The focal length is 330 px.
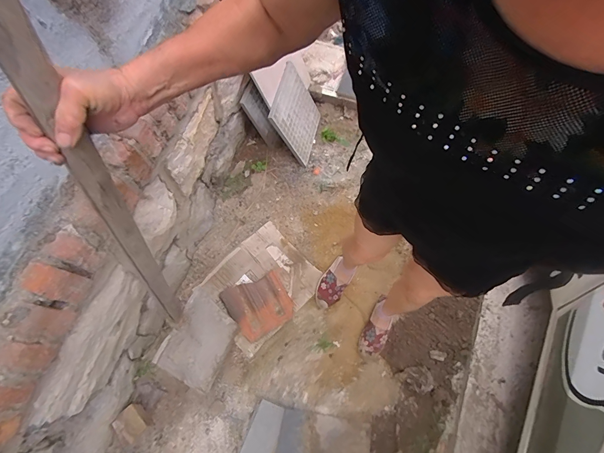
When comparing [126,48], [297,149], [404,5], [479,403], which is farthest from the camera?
[297,149]

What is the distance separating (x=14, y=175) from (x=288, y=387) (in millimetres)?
1000

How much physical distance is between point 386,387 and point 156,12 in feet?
4.368

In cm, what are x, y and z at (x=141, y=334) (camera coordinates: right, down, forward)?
(-50.4, 34.2, 104.3)

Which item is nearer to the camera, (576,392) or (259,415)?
(576,392)

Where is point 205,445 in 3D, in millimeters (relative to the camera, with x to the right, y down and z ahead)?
(-304, 689, 1041)

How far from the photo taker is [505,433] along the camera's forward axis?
1.128 meters

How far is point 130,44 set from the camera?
0.763 m

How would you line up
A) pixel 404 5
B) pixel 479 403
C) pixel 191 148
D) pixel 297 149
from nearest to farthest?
pixel 404 5 < pixel 191 148 < pixel 479 403 < pixel 297 149

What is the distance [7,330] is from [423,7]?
793 mm

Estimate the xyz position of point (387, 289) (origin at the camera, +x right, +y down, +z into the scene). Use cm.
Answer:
(34.1, 25.0, 131.9)

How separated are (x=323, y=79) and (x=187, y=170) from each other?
37.48 inches

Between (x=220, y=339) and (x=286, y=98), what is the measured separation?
0.967m

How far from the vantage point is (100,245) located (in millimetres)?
722

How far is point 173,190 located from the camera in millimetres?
1011

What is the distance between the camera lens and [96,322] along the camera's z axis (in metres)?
0.821

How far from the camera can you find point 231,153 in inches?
54.67

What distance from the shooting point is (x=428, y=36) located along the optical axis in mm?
194

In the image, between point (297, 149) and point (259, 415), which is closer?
point (259, 415)

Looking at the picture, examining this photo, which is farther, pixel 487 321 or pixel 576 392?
pixel 487 321

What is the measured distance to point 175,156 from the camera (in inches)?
37.17

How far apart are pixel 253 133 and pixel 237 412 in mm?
1158

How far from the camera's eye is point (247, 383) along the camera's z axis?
1.143 meters
